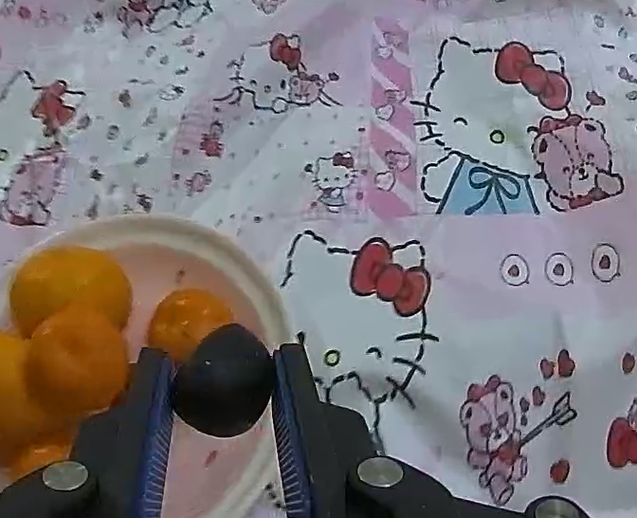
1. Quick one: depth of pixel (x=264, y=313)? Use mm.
Around 265 mm.
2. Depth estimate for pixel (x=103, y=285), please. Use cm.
26.4 cm.
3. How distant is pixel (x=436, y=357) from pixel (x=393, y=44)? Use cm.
roughly 21.9 cm
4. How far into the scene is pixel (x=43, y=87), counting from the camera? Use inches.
About 15.3 in.
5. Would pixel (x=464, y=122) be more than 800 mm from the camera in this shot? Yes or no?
No.
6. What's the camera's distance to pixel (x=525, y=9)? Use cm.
That's 34.9 cm.
